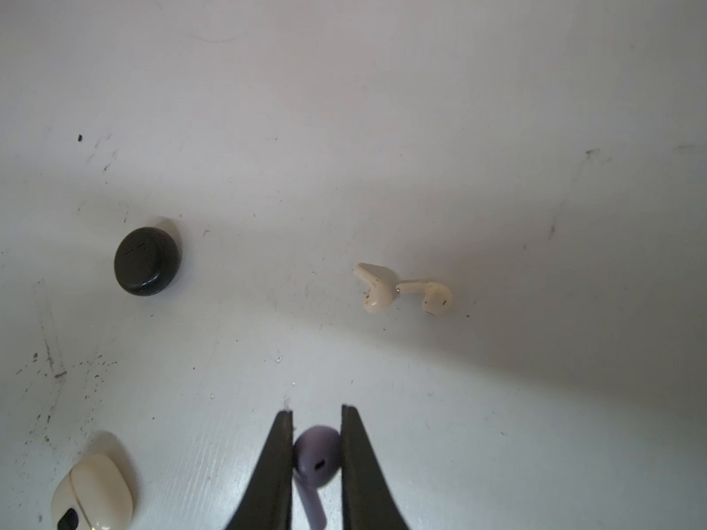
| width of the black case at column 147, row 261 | 49 mm |
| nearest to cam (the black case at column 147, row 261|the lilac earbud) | the lilac earbud |
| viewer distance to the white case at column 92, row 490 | 190 mm |
